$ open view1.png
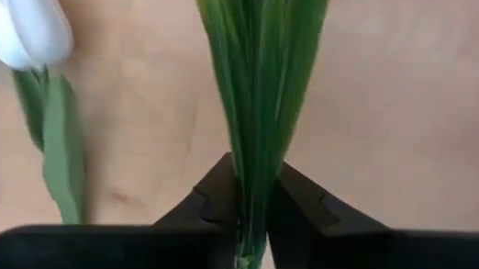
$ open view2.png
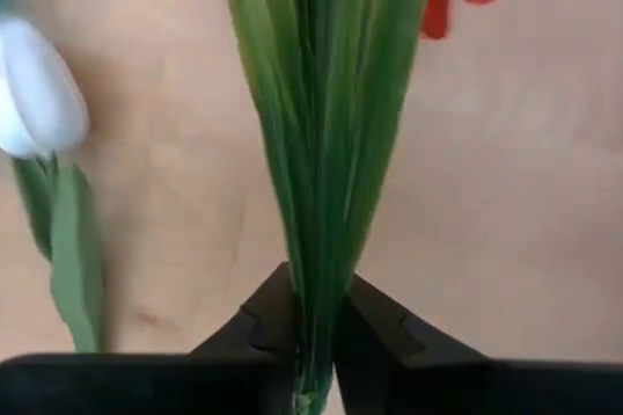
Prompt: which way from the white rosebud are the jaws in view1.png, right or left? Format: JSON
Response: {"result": "right"}

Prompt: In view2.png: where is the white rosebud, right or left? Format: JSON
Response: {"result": "left"}

